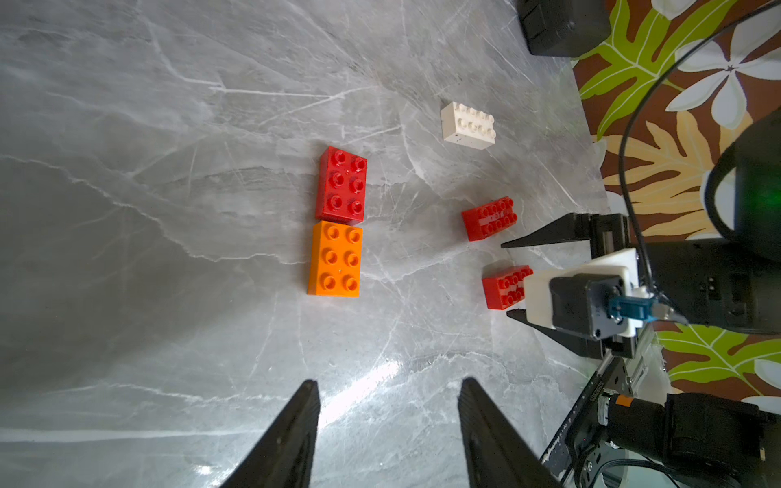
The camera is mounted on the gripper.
Suppose a laser rangefinder on the camera measures both. Which reflection returns later, the orange brick at (337, 239) or the white brick at (467, 124)?
The white brick.

If the orange brick at (337, 239) were nudged slightly to the right from the camera's view, would the orange brick at (337, 239) and the white brick at (467, 124) end up further apart or closer together?
Closer together.

If an ultrasonic sensor beside the lens pinged both, which echo would return first: the orange brick at (337, 239) or the white brick at (467, 124)?
The orange brick.

If a reach ended at the white brick at (467, 124) instead of the orange brick at (337, 239), which way must the arm go to fix it, right or left?
Left.

